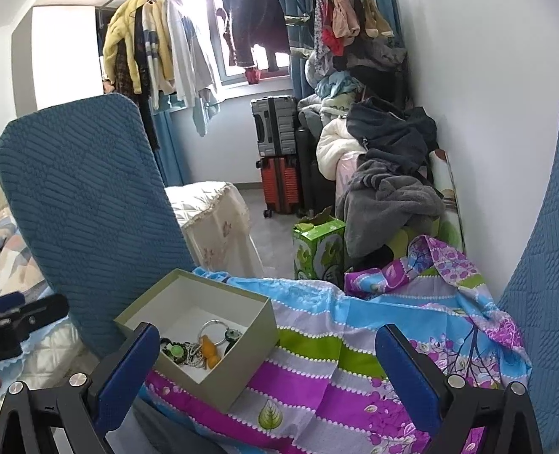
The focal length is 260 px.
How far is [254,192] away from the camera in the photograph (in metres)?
2.424

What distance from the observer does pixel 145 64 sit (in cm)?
106.5

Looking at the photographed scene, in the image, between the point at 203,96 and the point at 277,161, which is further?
the point at 277,161

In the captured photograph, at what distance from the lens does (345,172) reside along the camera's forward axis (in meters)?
1.104

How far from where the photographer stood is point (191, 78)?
1.159m

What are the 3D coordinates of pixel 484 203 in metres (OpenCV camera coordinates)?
(0.618, -0.089, 0.597)

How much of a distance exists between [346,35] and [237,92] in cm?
130.0

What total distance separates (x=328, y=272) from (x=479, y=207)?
0.615 m

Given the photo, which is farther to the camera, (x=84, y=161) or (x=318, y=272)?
(x=318, y=272)

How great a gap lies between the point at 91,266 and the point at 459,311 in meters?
0.750

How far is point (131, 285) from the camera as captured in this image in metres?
0.449

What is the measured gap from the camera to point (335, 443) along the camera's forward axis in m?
0.255

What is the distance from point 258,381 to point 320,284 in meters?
0.271

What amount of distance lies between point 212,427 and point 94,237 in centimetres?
38.5

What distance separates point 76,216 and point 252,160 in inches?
83.60

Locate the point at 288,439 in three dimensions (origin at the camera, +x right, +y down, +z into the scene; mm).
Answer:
(17, 292, 268)

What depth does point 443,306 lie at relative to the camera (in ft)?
1.391

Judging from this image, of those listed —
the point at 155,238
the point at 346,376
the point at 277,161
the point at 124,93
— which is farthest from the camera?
the point at 277,161

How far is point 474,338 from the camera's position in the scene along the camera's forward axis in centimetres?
34.8

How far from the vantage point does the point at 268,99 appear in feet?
4.901

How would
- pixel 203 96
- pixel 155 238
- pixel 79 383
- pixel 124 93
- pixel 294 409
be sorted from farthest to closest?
1. pixel 203 96
2. pixel 124 93
3. pixel 155 238
4. pixel 294 409
5. pixel 79 383

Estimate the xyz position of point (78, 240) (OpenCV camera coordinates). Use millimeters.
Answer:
(-342, 14, 343)

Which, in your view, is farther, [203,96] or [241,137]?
[241,137]
